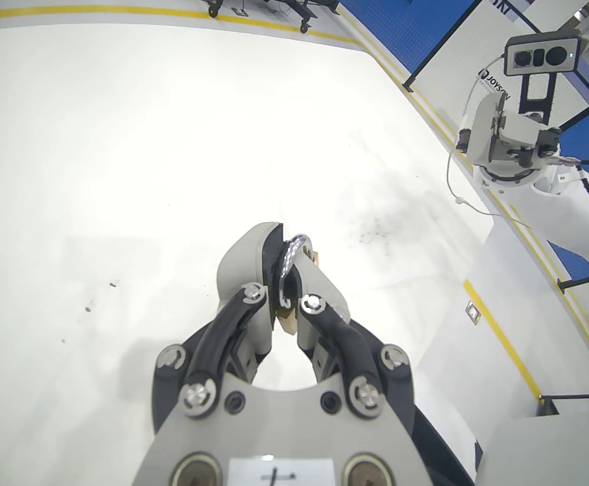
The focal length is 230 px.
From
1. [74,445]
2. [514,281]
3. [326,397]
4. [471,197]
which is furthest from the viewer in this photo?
[514,281]

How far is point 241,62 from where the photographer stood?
35.8cm

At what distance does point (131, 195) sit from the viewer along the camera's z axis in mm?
205

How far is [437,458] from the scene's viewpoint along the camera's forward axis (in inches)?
21.88

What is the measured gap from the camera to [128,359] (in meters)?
0.161

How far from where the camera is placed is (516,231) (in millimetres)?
2416

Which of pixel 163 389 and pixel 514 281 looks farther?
pixel 514 281

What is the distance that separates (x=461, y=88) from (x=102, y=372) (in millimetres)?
3373

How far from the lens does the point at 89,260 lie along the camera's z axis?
0.172 meters

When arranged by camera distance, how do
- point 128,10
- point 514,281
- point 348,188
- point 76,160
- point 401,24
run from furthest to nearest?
point 401,24, point 514,281, point 128,10, point 348,188, point 76,160

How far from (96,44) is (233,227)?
293mm

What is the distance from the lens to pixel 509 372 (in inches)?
56.92

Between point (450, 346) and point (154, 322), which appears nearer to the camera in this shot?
point (154, 322)

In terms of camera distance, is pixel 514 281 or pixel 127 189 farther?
pixel 514 281

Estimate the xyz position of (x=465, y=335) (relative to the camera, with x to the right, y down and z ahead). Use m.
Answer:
(1.049, 0.571, 1.375)

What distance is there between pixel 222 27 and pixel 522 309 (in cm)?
329.8

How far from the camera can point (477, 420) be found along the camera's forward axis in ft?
3.847

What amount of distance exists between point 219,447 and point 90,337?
17.1cm

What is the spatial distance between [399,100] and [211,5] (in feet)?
6.094

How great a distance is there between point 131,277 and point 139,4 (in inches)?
85.15

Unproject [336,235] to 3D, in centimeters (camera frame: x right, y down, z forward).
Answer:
(5.4, -1.0, 30.1)

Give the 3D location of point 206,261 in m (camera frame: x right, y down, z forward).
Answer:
(-0.084, 0.018, 0.215)

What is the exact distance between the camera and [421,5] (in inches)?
86.44
